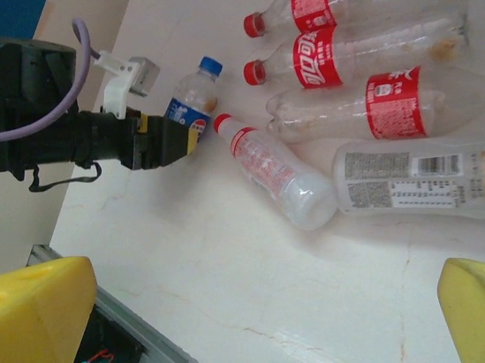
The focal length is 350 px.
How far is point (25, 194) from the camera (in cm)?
69.9
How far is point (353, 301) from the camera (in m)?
0.331
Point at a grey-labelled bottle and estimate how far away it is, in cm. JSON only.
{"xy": [432, 178], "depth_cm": 25.8}
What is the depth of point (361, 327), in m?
0.321
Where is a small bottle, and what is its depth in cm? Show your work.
Position in the image: (269, 172)
Edge pixels: (257, 184), (291, 150)
Size in pixels = sqrt((291 - 257)**2 + (184 - 150)**2) = 48 px
Actual size ~ 5.0 cm
Depth = focal length * actual size / size in pixels = 350 * 5.0 / 48 = 36.5 cm
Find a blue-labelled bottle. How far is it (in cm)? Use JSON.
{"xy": [194, 106], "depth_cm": 45.6}
